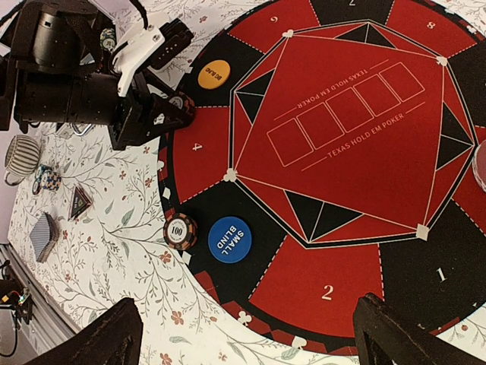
Query: Could you check whether the blue disc is right or left of the gripper in this image?
Result: left
Query: Would the poker chip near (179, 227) be close enough for the gripper if its fingertips can move just 13 cm? Reply YES or NO.
Result: NO
